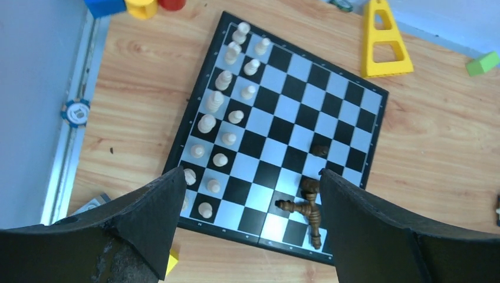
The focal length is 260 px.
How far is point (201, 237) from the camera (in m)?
0.33
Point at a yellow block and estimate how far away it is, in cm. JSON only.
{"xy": [388, 35], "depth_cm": 41.3}
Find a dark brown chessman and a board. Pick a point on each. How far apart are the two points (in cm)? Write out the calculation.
Dark brown chessman: at (306, 209), depth ≈ 33.8 cm
Board: at (315, 105), depth ≈ 36.6 cm
Difference across the image ≈ 14.2 cm
Depth difference = 36.6 − 33.8 = 2.8 cm
Distance = √(difference across the image² + depth difference²) = √(14.2² + 2.8²) = 14.5 cm
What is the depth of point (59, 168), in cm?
31.8
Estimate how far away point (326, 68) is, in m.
0.38
